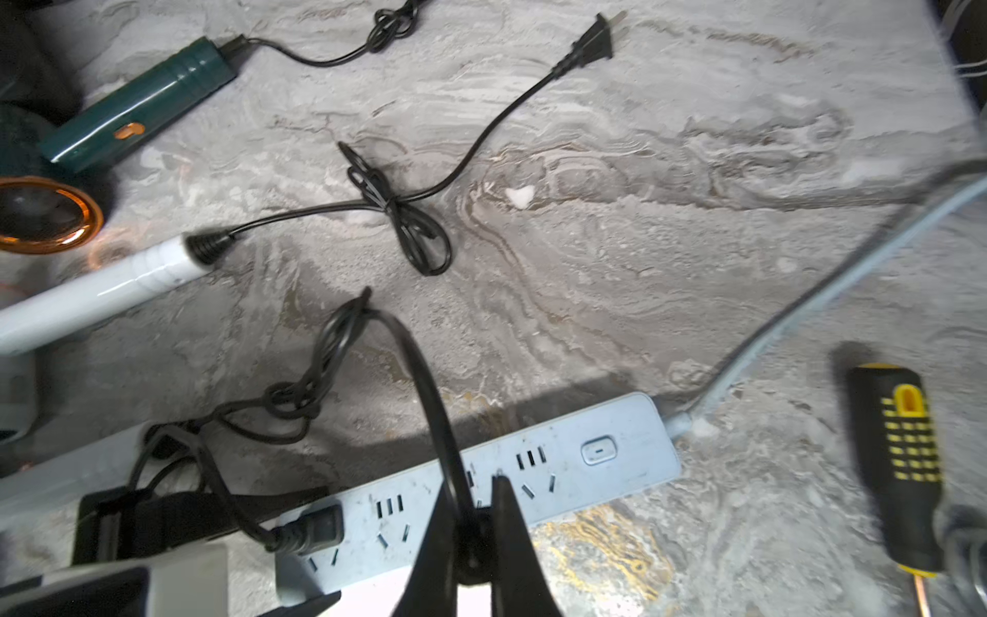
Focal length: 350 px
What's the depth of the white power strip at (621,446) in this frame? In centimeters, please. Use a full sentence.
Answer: Along the camera's viewing axis, the white power strip at (621,446) is 18.4 cm out.
